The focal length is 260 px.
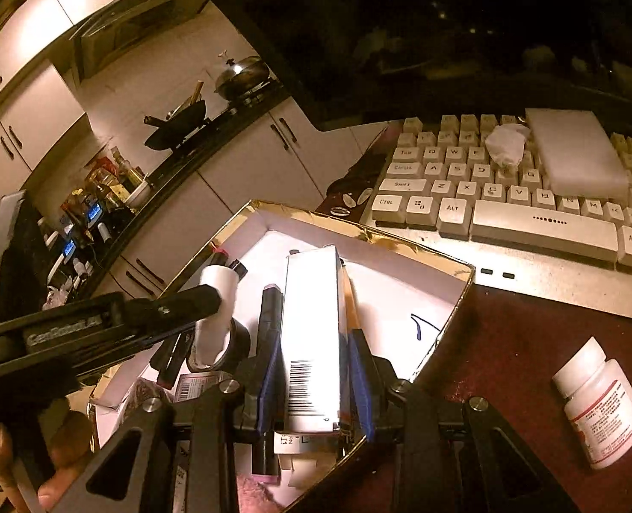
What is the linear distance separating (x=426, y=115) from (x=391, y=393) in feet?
0.750

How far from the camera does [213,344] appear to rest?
15.2cm

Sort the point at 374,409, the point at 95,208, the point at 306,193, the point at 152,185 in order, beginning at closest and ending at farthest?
the point at 374,409 → the point at 95,208 → the point at 152,185 → the point at 306,193

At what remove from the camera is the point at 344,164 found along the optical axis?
1245 millimetres

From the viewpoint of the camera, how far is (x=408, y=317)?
14.9 cm

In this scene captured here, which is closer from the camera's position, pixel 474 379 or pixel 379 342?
pixel 474 379

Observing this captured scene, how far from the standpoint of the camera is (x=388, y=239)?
15.2 centimetres

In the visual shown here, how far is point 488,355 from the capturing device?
4.29 inches

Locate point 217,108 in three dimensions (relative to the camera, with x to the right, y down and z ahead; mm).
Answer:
(-514, -784, 1167)

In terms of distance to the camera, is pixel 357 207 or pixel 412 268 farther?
pixel 357 207

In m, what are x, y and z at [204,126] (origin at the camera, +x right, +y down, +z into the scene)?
(-0.515, -0.611, 1.048)

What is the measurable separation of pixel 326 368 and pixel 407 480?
0.062 meters

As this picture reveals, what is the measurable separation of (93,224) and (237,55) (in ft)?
3.877

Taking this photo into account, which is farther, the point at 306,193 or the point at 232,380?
the point at 306,193

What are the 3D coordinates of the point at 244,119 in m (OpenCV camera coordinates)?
(-0.265, -0.518, 0.874)

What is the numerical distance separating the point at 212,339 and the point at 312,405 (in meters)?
0.087

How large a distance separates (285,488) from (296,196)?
1071 mm

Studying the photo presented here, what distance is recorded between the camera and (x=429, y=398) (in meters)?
0.069

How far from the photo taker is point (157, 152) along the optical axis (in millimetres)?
1050

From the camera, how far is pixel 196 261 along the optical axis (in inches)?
9.73

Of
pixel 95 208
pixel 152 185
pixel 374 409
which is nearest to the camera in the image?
pixel 374 409

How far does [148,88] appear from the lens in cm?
92.4
